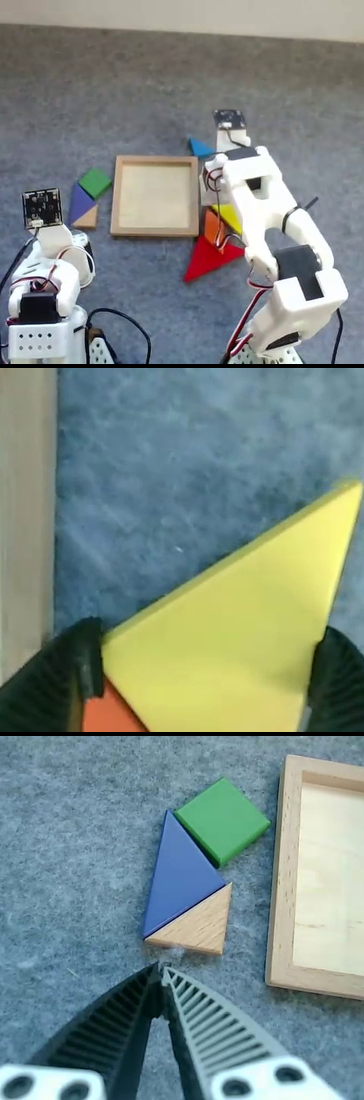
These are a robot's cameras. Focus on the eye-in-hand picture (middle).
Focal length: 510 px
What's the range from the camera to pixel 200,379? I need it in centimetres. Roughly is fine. 12cm.
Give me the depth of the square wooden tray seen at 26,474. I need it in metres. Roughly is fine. 0.12m, roughly.
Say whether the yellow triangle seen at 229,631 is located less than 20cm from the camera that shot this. Yes
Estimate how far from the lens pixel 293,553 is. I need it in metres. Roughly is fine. 0.11m.
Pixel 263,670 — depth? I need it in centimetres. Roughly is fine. I'd say 12cm.
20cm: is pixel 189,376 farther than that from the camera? No
